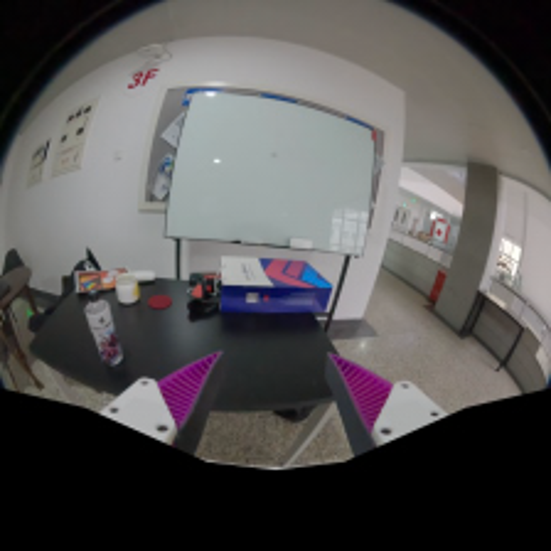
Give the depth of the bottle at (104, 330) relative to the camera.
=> 33.9 cm
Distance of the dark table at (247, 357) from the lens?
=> 53.4 cm
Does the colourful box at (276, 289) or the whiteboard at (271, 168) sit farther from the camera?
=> the whiteboard
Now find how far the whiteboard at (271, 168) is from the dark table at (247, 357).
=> 96.4 cm
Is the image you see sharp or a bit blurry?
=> A bit blurry
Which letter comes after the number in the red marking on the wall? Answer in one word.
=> F
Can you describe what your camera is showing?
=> A fisheye view of an indoor space shows a dark table with a bottle, boxes and other small items on it, a whiteboard on a stand behind it, and a corridor to the right.
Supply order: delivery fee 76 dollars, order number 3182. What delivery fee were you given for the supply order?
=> 76 dollars
